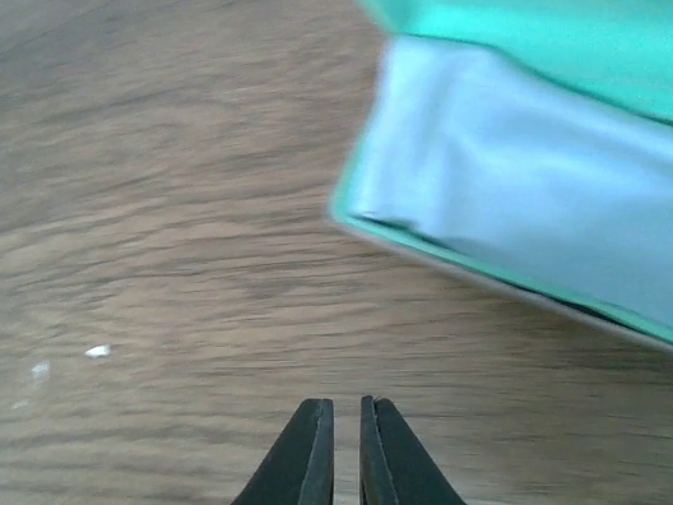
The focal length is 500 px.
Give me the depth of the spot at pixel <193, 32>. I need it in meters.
I'd estimate 0.257 m.

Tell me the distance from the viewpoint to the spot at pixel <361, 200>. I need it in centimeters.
The depth is 17.1 cm.

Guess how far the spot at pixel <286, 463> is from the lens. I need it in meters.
Looks like 0.068 m.

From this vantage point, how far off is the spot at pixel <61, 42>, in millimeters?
About 308 mm from the camera.

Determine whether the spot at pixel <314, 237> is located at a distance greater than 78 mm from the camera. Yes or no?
yes

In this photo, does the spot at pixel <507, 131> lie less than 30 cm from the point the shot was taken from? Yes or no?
yes

